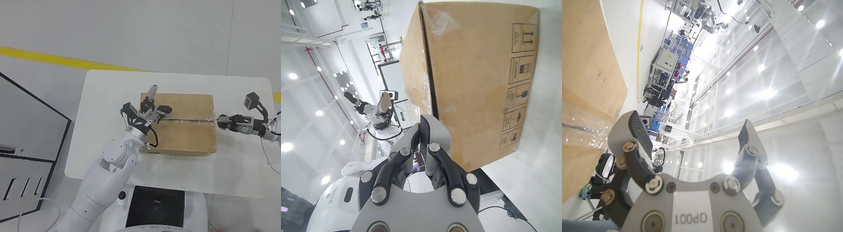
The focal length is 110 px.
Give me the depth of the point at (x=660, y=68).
4.14 m.
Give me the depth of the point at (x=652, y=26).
2.59 m.
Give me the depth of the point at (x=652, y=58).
3.96 m.
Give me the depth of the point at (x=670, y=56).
4.49 m.
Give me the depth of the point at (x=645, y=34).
2.37 m.
